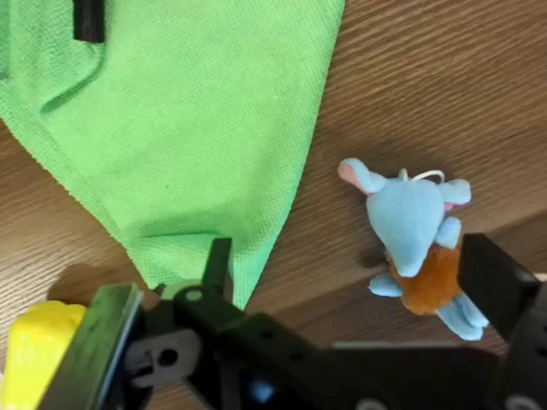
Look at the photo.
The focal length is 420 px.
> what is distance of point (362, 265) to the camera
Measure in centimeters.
24.6 cm
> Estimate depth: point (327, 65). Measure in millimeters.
204 mm
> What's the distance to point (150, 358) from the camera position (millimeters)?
99 mm
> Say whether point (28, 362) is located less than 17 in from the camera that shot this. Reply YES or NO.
YES
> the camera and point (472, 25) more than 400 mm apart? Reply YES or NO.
NO
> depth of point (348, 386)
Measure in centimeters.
7.2 cm
